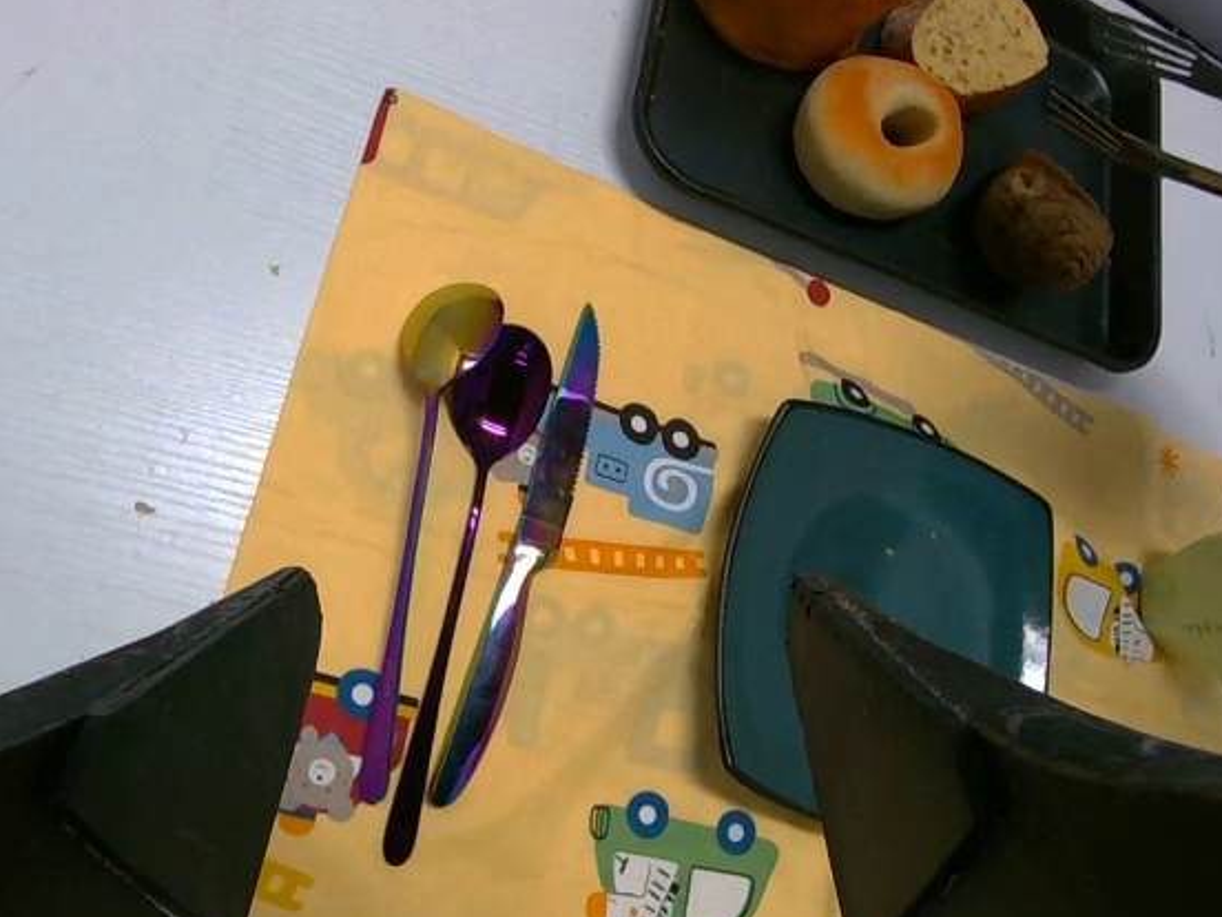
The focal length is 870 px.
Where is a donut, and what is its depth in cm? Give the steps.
Location: (875, 125)
Endpoints: (878, 58), (878, 218)
Apparent span = 218 - 58 = 160 px
True span ≈ 7.9 cm
Depth = focal length × true span / apparent span = 870 × 7.9 / 160 = 43.0 cm
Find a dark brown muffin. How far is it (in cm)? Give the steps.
Location: (1043, 231)
Endpoints: (993, 183), (1090, 280)
Apparent span = √((1090 - 993)² + (280 - 183)²) = 137 px
True span ≈ 7.1 cm
Depth = focal length × true span / apparent span = 870 × 7.1 / 137 = 45.1 cm
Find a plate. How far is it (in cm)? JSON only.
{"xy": [866, 501], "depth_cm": 40.7}
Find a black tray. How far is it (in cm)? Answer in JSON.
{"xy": [713, 109], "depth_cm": 43.5}
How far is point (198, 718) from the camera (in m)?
0.103
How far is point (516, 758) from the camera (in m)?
0.340
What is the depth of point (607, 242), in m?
0.397
